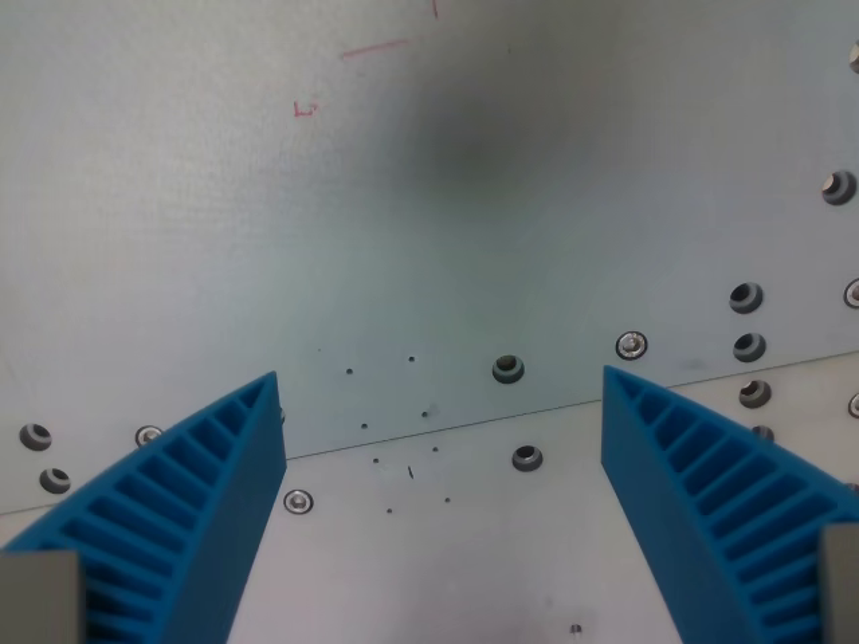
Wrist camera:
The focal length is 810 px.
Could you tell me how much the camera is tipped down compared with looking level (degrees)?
68
